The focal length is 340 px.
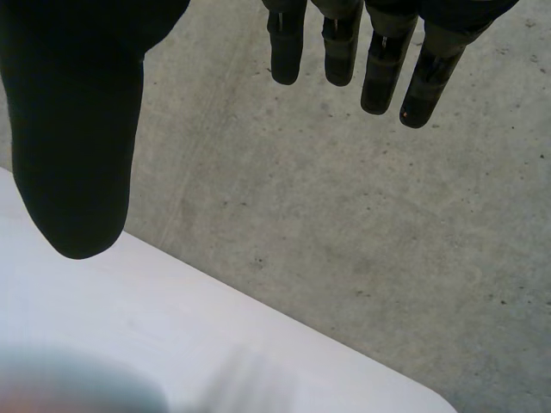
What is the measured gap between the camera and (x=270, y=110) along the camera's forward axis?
65.2cm

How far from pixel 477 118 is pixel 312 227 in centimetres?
34.4

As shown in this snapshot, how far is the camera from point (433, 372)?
2.090 ft

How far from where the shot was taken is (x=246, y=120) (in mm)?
663

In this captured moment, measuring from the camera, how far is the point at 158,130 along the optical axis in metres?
0.700

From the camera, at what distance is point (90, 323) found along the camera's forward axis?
1.388 feet

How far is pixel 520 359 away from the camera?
0.603 m

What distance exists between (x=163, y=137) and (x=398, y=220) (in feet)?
1.618

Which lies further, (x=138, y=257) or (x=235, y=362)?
(x=138, y=257)

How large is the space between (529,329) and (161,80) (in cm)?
83.7

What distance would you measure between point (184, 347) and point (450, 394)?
1.697 feet

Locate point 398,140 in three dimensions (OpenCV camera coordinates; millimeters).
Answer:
(226, -114, 609)

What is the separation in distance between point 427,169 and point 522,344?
35.6cm

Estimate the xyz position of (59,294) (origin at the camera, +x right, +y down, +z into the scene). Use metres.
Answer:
(-0.286, 0.123, 0.453)

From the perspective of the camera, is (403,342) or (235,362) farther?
(403,342)

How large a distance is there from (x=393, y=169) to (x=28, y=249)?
0.623 m

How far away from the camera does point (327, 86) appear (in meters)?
0.626

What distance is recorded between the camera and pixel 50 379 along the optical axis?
12.96 inches

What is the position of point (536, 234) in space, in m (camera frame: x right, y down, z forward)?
(0.453, 0.053, 0.575)

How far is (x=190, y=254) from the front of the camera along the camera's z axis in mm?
711

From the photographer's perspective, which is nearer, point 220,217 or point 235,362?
point 235,362
